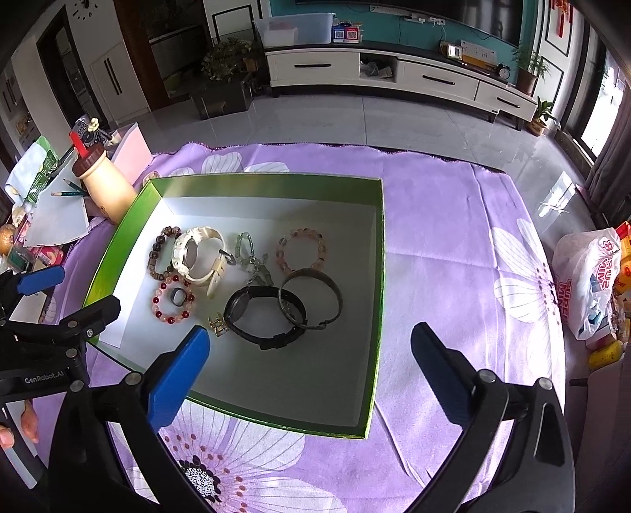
larger camera distance the spot at column 506, row 240 or the spot at column 353, row 133: The spot at column 353, row 133.
larger camera distance the spot at column 150, row 328 or the spot at column 452, row 389: The spot at column 150, row 328.
larger camera distance the spot at column 256, row 95 or the spot at column 279, row 422: The spot at column 256, row 95.
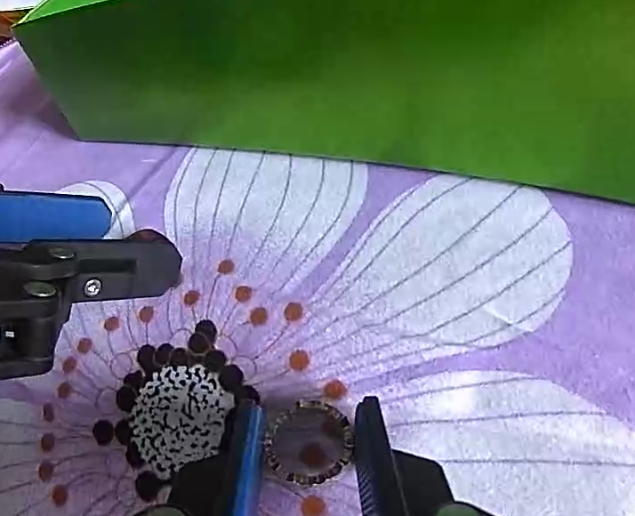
larger camera distance the spot at column 0, row 16 or the spot at column 97, row 505: The spot at column 0, row 16.
larger camera distance the spot at column 332, row 123 or the spot at column 157, row 128: The spot at column 157, row 128.
larger camera distance the spot at column 443, row 154 or the spot at column 521, row 84: The spot at column 443, row 154.
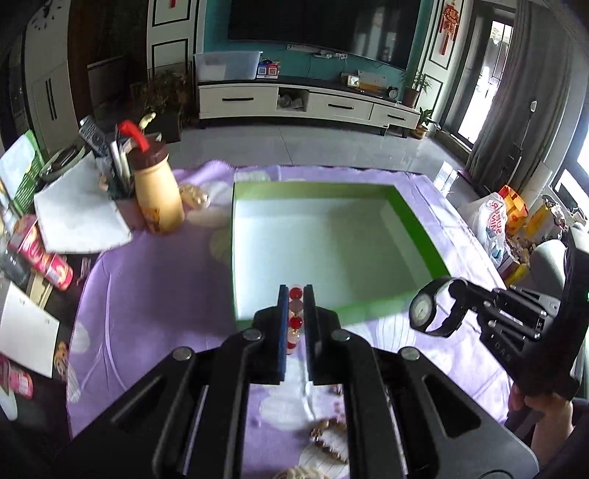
larger camera distance the spot at column 357, row 164 or the spot at column 243, row 303: The spot at column 357, row 164.
larger camera distance the spot at column 435, row 129 or the spot at column 329, row 243: The spot at column 435, row 129.
larger camera distance the spot at column 405, row 77 or the spot at column 367, row 338: The spot at column 405, row 77.
